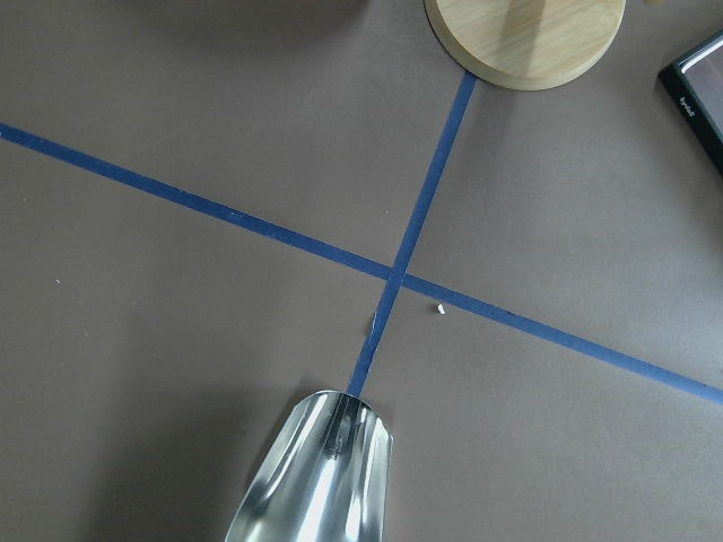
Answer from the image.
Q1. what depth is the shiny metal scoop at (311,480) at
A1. 34 cm.

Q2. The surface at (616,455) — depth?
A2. 38 cm.

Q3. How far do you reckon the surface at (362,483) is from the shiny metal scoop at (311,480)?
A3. 3 cm.

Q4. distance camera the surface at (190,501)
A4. 35 cm.

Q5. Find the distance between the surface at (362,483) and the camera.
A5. 35 cm.

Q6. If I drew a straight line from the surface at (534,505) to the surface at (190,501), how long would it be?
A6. 24 cm.

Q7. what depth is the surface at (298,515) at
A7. 33 cm.

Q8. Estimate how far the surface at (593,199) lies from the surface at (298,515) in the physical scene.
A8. 30 cm.

